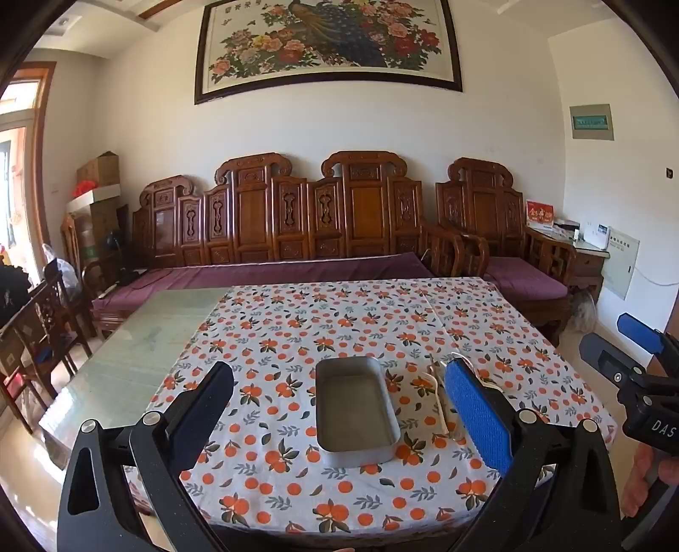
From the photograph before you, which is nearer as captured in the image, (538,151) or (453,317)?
(453,317)

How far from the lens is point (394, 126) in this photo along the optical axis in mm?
1382

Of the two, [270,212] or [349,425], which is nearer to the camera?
[349,425]

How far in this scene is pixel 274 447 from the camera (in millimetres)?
362

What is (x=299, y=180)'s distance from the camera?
4.866 ft

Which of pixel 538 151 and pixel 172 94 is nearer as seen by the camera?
pixel 172 94

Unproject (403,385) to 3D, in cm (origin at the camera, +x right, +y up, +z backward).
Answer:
(12.9, -19.3, -48.7)

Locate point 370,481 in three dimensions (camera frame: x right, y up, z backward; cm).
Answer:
(4.5, -28.1, -30.4)

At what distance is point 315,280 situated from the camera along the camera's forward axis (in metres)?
1.255

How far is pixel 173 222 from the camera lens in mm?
1533

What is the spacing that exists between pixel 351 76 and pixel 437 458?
1838 millimetres

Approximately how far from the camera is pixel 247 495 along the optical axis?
27.5 centimetres

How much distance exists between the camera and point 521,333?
598 millimetres

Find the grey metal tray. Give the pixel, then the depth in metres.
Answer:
(354,409), 0.436 metres

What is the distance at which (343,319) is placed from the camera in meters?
0.724

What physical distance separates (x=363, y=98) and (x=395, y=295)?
4.267 ft

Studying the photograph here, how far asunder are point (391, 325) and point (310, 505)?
49.6cm

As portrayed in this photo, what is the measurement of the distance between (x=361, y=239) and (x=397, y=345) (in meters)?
1.035
